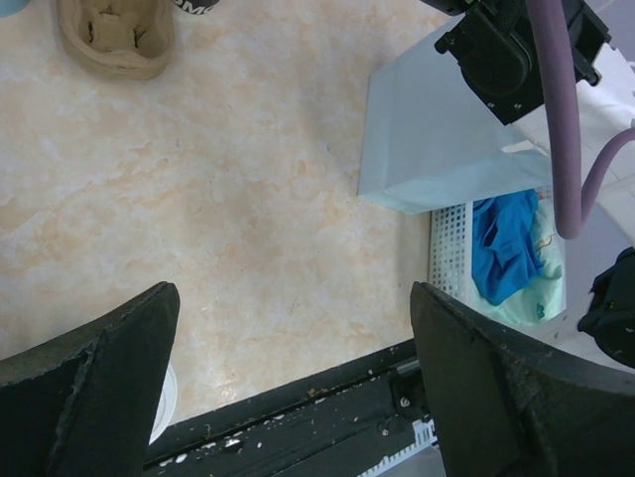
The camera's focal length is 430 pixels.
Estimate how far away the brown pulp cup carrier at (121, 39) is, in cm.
41.1
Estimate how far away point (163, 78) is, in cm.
50.9
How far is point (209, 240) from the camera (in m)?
0.514
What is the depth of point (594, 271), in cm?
75.3
